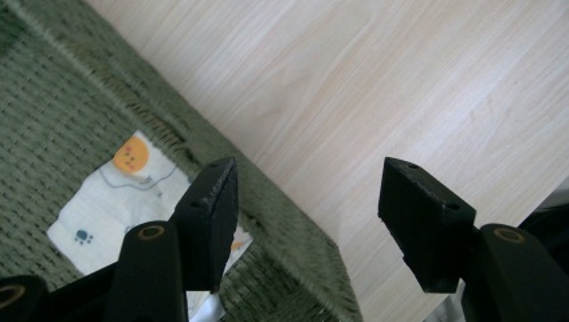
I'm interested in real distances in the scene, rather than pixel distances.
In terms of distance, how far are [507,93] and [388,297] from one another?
216 millimetres

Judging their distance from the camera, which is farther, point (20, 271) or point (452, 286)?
point (20, 271)

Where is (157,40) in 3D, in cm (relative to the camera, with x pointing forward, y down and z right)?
(26.2, -10.9, -11.5)

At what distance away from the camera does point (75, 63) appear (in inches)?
5.81

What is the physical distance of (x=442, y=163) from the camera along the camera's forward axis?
26.4 centimetres

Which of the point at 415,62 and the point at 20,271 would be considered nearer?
the point at 415,62

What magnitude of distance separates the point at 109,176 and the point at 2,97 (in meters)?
0.131

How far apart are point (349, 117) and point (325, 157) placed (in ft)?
0.139

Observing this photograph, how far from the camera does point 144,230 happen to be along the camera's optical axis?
0.067 m

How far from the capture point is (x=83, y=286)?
0.197ft

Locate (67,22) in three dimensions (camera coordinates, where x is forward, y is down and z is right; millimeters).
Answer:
(180, -87, -135)

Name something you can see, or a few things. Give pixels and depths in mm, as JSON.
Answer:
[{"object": "basket wall", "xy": [42, 101], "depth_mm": 267}, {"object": "cloth", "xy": [114, 195], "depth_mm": 253}]

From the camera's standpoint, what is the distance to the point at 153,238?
0.212 feet

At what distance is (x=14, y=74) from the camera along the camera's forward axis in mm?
266

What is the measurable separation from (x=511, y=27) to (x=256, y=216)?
0.900 feet

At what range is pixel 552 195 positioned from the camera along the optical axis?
30.0cm

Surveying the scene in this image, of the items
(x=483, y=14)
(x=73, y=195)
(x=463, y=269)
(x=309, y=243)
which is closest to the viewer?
(x=463, y=269)

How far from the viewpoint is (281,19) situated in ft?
0.845
